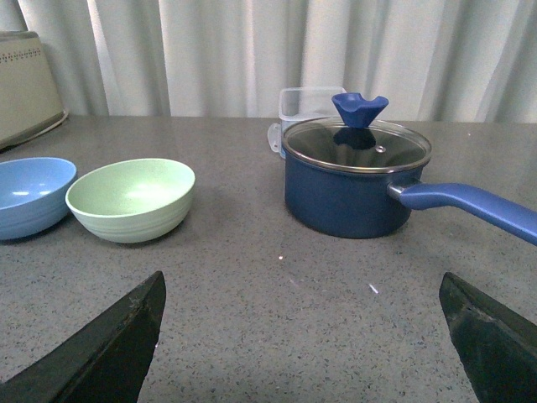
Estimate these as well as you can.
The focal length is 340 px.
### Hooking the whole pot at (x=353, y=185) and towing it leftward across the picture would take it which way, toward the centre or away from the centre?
Toward the centre

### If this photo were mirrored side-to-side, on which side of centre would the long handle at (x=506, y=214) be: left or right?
Left

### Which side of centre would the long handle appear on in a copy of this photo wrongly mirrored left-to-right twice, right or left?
Right

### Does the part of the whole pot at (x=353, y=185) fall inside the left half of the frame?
No

